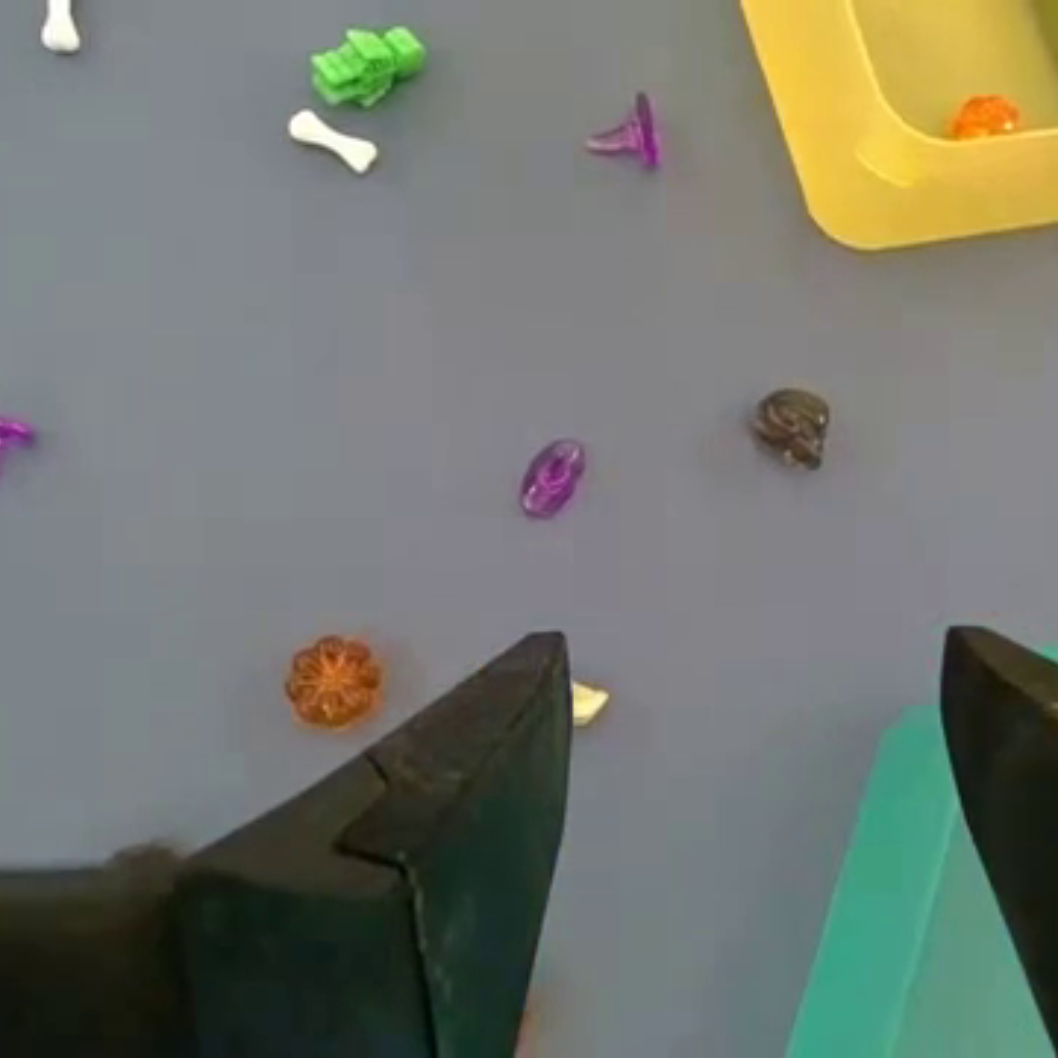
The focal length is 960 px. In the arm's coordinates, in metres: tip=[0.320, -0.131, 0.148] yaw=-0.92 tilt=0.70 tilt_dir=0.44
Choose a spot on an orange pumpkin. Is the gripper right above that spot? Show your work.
Orange pumpkin: pixel (327, 683)
Spot straight below the gripper: (599, 775)
Error right in the picture: about -0.070 m
Error up in the picture: about 0.021 m
Picture right, in the arm's axes = (cos(yaw), sin(yaw)) = (cos(-0.92), sin(-0.92)) = (0.606, -0.796)
Picture up, in the arm's axes = (-sin(yaw), cos(yaw)) = (0.796, 0.606)
Move = error right * picture right + error up * picture up = -0.070 * (0.606, -0.796) + 0.021 * (0.796, 0.606) = (-0.026, 0.068) m
Target = tip + move = (0.320, -0.131) + (-0.026, 0.068) = (0.294, -0.063) m
Length of the move = sqrt((-0.026)^2 + 0.068^2) = 0.073 m
Lined up (within 0.02 m)? 0.073 >= 0.02, so no
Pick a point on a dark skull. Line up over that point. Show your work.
Dark skull: pixel (792, 427)
Spot straight below the gripper: (599, 775)
Error right in the picture: about 0.052 m
Error up in the picture: about 0.098 m
Picture right, in the arm's axes = (cos(yaw), sin(yaw)) = (cos(-0.92), sin(-0.92)) = (0.606, -0.796)
Picture up, in the arm's axes = (-sin(yaw), cos(yaw)) = (0.796, 0.606)
Move = error right * picture right + error up * picture up = 0.052 * (0.606, -0.796) + 0.098 * (0.796, 0.606) = (0.110, 0.018) m
Target = tip + move = (0.320, -0.131) + (0.110, 0.018) = (0.430, -0.113) m
Length of the move = sqrt(0.110^2 + 0.018^2) = 0.111 m
Lined up to begin with (within 0.02 m)? 0.111 >= 0.02, so no
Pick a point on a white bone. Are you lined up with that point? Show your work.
White bone: pixel (333, 145)
Spot straight below the gripper: (599, 775)
Error right in the picture: about -0.085 m
Error up in the picture: about 0.177 m
Picture right, in the arm's axes = (cos(yaw), sin(yaw)) = (cos(-0.92), sin(-0.92)) = (0.606, -0.796)
Picture up, in the arm's axes = (-sin(yaw), cos(yaw)) = (0.796, 0.606)
Move = error right * picture right + error up * picture up = -0.085 * (0.606, -0.796) + 0.177 * (0.796, 0.606) = (0.089, 0.175) m
Target = tip + move = (0.320, -0.131) + (0.089, 0.175) = (0.409, 0.044) m
Length of the move = sqrt(0.089^2 + 0.175^2) = 0.196 m
Lined up (within 0.02 m)? 0.196 >= 0.02, so no
